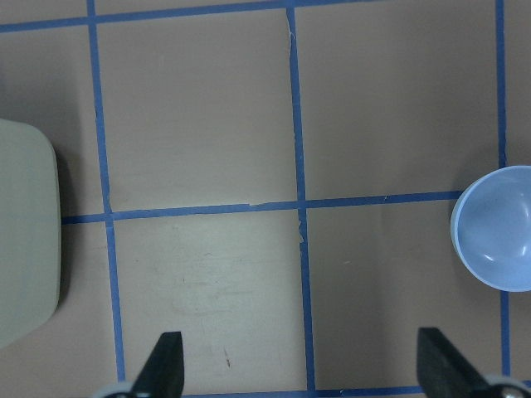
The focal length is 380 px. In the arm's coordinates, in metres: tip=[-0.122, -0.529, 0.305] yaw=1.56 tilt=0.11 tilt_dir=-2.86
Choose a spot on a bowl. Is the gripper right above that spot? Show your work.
Bowl: pixel (491, 215)
Going straight down, the gripper lands at: (288, 244)
Gap right in the image ≈ 0.243 m
Gap up in the image ≈ 0.032 m
Image right, in the arm's axes = (cos(yaw), sin(yaw)) = (cos(1.56), sin(1.56)) = (0.011, 1.000)
Image up, in the arm's axes = (-sin(yaw), cos(yaw)) = (-1.000, 0.011)
Move = gap right × image right + gap up × image up = 0.243 × (0.011, 1.000) + 0.032 × (-1.000, 0.011) = (-0.029, 0.243) m
Target = tip + move = (-0.122, -0.529) + (-0.029, 0.243) = (-0.151, -0.286) m
Length of the move = √((-0.029)² + 0.243²) = 0.245 m
Lined up (within 0.02 m)? 0.245 ≥ 0.02, so no
